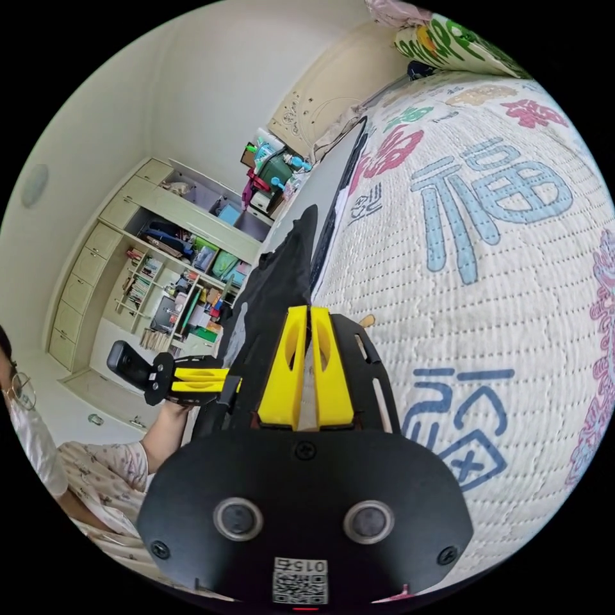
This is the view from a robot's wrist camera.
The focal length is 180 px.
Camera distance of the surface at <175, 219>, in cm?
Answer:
247.3 centimeters
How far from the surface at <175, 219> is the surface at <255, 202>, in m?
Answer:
1.595 meters
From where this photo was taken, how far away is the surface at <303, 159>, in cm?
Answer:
149.9 centimeters
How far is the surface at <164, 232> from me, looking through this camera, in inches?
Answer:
99.3 inches
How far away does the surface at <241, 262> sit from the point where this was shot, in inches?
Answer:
129.2 inches
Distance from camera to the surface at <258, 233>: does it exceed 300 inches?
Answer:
No
